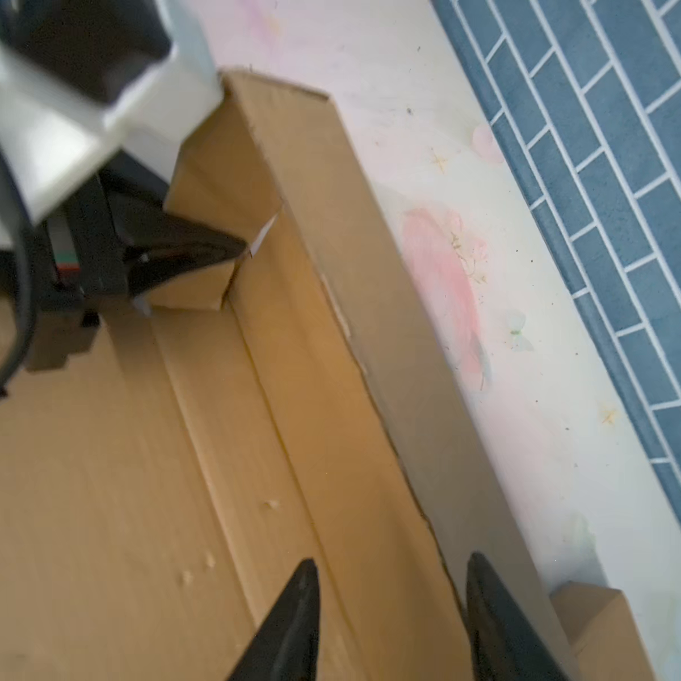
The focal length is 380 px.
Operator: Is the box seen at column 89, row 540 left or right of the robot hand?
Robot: Left!
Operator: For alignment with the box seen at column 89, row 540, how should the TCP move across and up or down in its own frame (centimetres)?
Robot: It's 15.6 centimeters to the left and 8.5 centimeters down.
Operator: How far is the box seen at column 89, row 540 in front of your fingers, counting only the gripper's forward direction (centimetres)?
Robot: Around 8.0 centimeters to go.
